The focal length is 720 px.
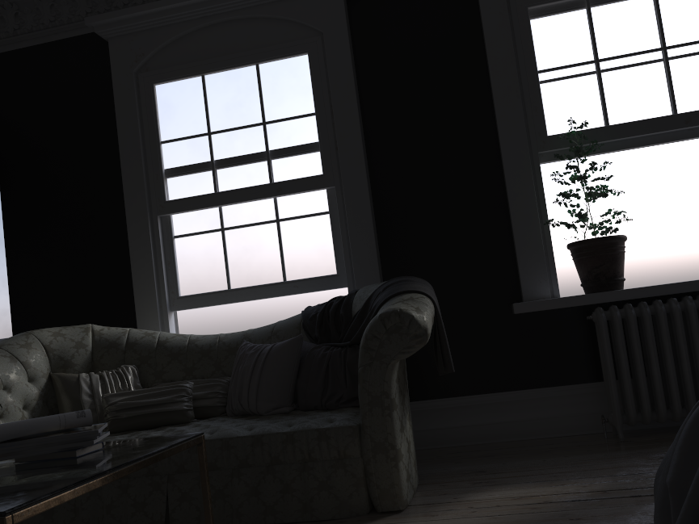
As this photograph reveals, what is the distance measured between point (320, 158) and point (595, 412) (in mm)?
2562

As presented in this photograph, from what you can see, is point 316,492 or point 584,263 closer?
point 316,492

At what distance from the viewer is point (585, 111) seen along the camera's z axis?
190 inches

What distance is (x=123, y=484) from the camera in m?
3.60

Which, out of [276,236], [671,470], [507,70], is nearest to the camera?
[671,470]

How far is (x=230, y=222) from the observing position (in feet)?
17.4

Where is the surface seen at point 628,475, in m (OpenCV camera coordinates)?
(1.36, 1.04, 3.49)

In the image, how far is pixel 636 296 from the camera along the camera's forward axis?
14.7ft

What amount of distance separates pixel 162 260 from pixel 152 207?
41 centimetres

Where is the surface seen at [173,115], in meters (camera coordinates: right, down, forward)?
(-1.33, -1.11, 5.40)

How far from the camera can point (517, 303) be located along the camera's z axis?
4.61 meters

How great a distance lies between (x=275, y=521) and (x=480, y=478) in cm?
114

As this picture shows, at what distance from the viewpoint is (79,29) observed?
18.7ft

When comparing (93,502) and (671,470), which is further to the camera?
(93,502)

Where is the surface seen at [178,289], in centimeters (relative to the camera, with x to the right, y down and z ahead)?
(-127, 21, 533)

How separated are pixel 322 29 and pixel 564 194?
6.83ft

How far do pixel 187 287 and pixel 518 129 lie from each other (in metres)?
2.63

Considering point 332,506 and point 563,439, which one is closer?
point 332,506

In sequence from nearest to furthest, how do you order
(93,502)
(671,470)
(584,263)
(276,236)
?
(671,470) < (93,502) < (584,263) < (276,236)

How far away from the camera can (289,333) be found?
449 centimetres

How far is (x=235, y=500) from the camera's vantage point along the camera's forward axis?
11.2 ft

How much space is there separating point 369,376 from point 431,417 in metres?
1.71

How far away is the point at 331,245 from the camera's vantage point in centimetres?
515
